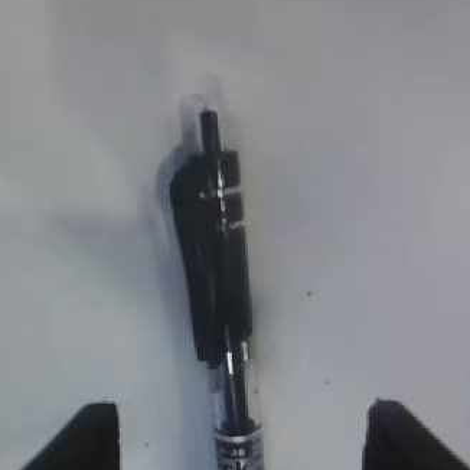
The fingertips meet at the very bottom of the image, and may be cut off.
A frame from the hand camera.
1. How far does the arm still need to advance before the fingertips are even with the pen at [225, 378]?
Approx. 4.4 centimeters.
